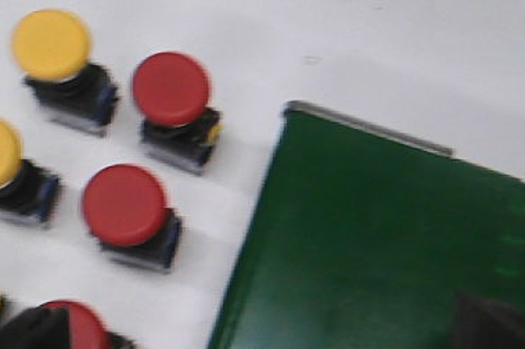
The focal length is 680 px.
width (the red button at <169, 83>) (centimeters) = 3.6
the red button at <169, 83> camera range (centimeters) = 31.6
